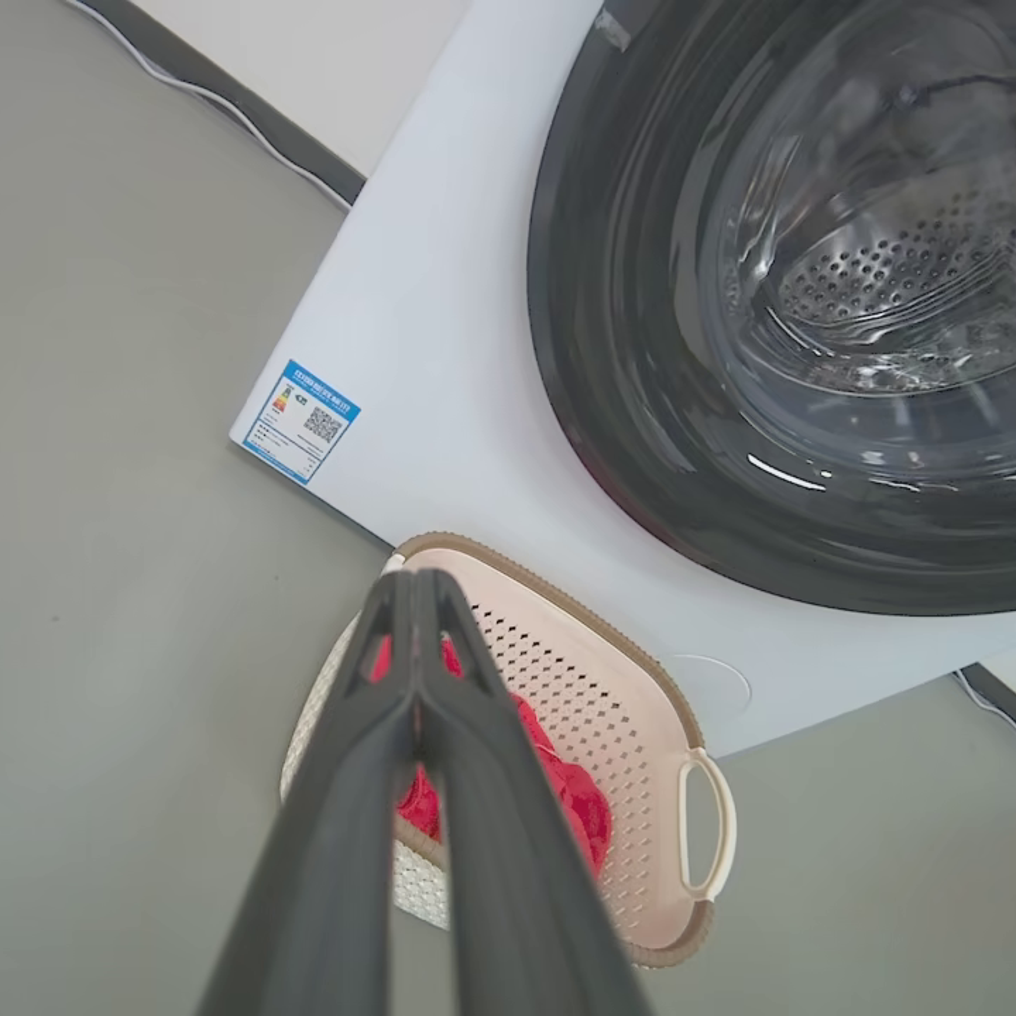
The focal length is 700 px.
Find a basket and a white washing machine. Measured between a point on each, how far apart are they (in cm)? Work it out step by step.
Basket: pixel (606, 700), depth ≈ 58.6 cm
White washing machine: pixel (813, 322), depth ≈ 46.6 cm
Gap across the image ≈ 30.1 cm
Depth gap = 58.6 - 46.6 = 12.0 cm
Total distance = √(gap across the image² + depth gap²) = √(30.1² + 12.0²) = 32.4 cm
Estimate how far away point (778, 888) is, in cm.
70.9
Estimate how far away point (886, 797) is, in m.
0.911
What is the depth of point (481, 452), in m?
0.561
